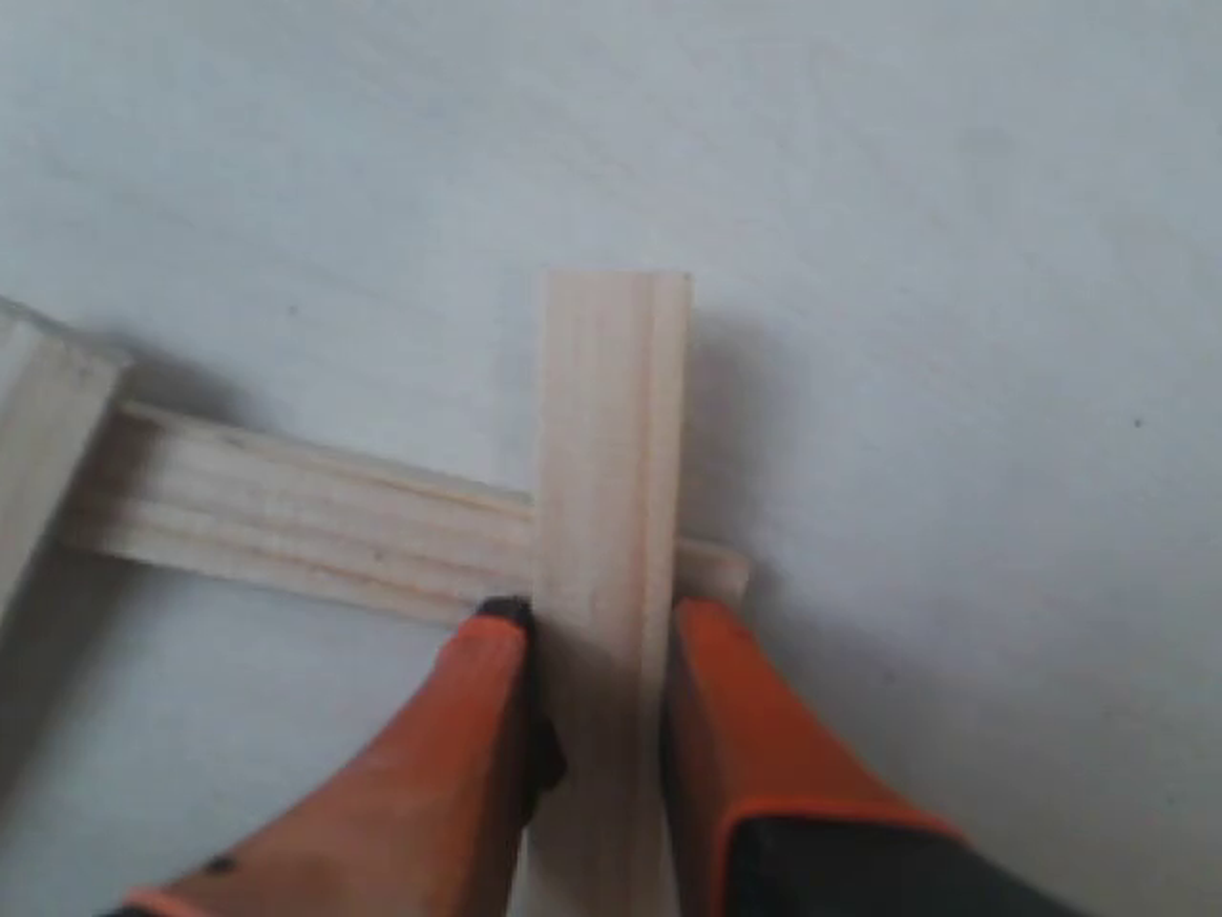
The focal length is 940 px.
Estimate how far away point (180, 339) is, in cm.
11.9
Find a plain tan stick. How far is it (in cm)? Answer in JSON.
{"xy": [613, 325], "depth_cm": 10.0}
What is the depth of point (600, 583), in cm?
10.5
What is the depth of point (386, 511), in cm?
12.2
